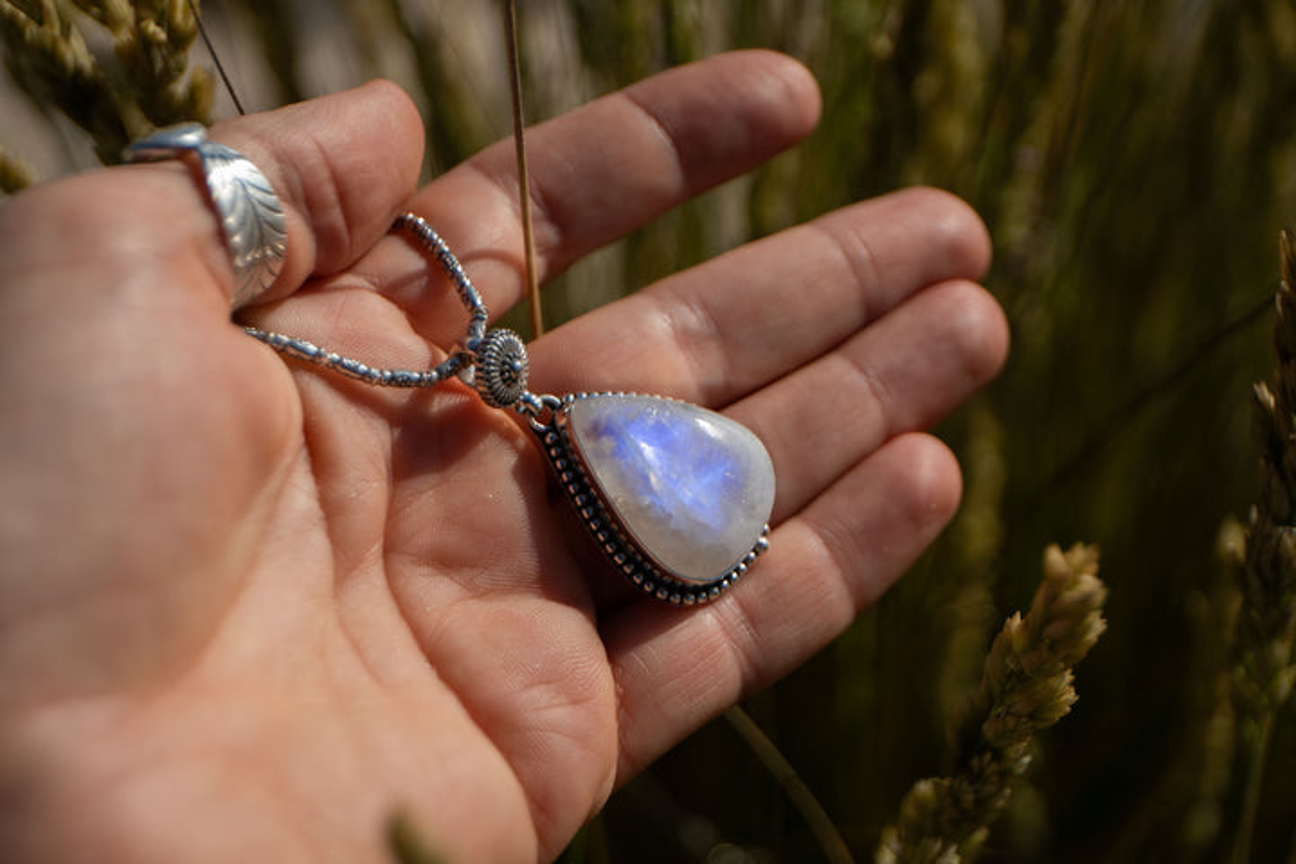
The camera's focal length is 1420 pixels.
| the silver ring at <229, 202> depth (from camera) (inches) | 7.6 |
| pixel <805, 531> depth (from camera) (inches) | 9.2 |
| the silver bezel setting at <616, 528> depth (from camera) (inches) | 8.7 |
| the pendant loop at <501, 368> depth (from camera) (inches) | 8.6 |
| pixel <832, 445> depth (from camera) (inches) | 9.5 |
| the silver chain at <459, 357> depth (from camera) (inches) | 8.6 |
